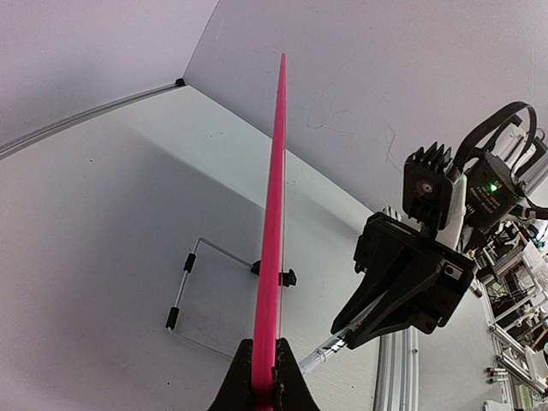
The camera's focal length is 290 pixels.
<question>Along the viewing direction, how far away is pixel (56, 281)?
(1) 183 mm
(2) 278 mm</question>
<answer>2</answer>
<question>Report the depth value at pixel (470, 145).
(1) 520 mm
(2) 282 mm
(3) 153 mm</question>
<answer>3</answer>
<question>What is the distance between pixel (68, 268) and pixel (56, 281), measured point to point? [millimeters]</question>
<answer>24 mm</answer>
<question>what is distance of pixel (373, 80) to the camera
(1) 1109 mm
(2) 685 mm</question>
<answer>2</answer>
